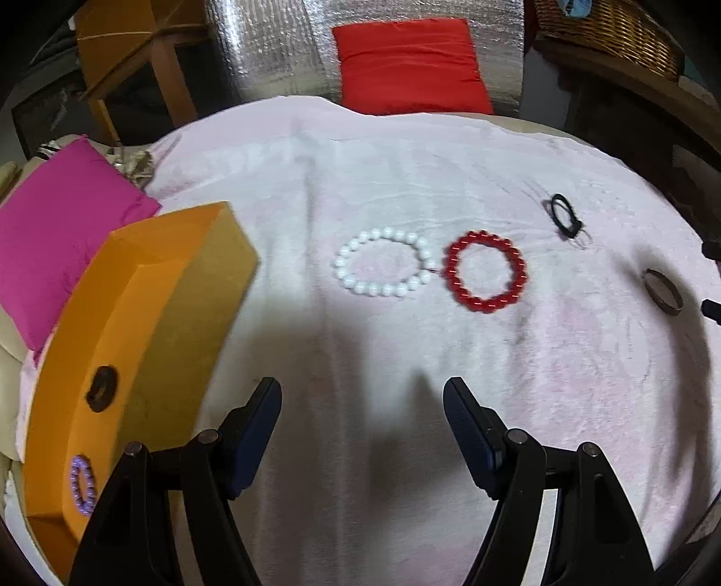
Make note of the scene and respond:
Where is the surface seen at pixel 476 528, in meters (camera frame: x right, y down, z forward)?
(0.057, 0.107, 0.095)

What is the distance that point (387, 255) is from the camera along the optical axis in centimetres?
20.2

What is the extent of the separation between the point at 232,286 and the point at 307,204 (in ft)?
0.414

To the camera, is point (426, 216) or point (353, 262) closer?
point (353, 262)

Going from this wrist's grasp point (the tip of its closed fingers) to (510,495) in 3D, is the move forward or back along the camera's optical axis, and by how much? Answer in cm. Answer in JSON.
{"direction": "back", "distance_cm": 8.1}

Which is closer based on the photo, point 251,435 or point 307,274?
point 251,435

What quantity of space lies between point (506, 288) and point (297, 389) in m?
0.150

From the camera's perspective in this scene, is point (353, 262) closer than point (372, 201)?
Yes

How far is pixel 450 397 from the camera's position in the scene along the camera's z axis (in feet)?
0.347

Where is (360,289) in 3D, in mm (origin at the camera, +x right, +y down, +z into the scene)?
(0, -14, 187)

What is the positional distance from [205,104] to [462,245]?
0.952 m

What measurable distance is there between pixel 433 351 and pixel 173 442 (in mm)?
166

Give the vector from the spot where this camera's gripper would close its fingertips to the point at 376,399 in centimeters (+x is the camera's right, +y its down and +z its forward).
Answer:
(0.9, 1.4, 1.4)

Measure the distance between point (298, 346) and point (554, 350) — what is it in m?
0.162

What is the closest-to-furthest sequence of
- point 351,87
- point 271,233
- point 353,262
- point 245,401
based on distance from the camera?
1. point 245,401
2. point 353,262
3. point 271,233
4. point 351,87

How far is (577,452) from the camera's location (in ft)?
0.200

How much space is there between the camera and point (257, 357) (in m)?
0.172

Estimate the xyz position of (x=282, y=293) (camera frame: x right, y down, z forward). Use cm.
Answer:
(-5.8, -1.2, 20.0)

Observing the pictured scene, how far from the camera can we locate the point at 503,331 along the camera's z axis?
0.154 m

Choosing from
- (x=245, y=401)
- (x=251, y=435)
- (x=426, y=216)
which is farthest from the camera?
(x=426, y=216)

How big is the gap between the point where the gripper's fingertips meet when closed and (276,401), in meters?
0.042

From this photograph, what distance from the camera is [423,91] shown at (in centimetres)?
52.7

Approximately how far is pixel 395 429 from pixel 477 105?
776 mm

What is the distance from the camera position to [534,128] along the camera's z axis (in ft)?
1.426

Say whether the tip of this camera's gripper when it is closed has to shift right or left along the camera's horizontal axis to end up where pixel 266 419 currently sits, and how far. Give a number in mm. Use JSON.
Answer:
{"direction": "left", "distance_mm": 35}

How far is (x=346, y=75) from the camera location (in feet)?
1.799

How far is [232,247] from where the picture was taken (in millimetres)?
179
